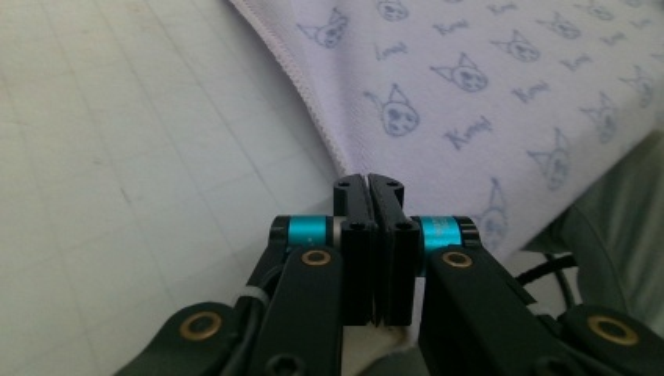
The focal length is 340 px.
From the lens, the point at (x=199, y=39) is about 6.0 in away.
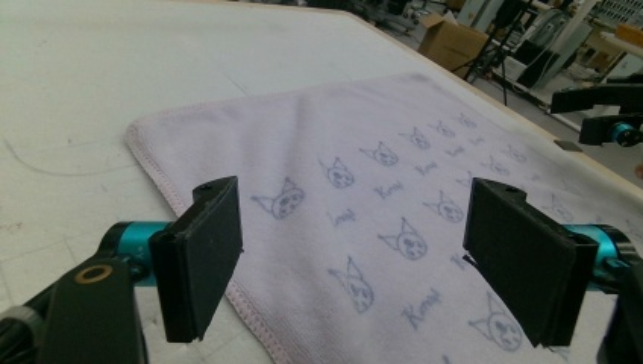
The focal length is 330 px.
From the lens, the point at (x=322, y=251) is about 6.6 in away.
